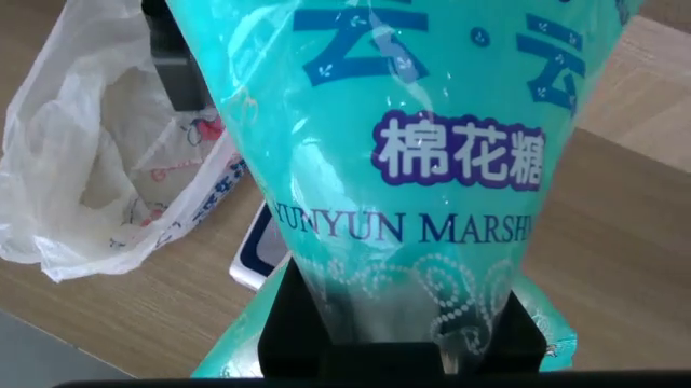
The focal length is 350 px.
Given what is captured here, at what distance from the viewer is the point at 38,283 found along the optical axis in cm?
36.0

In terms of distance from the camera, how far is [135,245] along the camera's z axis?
1.076 ft

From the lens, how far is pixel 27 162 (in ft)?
1.156

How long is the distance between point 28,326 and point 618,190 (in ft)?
2.271

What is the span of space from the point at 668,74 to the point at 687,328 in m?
0.290

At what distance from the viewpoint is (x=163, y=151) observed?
0.414 meters

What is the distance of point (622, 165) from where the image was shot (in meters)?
0.468

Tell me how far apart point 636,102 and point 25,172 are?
66.7 cm

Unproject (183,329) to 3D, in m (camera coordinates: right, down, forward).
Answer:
(-0.163, 0.140, 0.357)

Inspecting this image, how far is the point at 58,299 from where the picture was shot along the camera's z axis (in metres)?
0.356

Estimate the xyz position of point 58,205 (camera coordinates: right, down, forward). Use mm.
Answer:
(-286, 13, 351)

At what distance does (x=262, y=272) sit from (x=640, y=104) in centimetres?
46.2

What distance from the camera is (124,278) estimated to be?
1.205 ft

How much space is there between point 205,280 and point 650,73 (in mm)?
523

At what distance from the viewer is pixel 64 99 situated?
14.63 inches

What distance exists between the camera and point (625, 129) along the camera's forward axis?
1.451 ft

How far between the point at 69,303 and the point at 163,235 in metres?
0.127

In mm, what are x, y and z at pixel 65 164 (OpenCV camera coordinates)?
(-298, -30, 374)
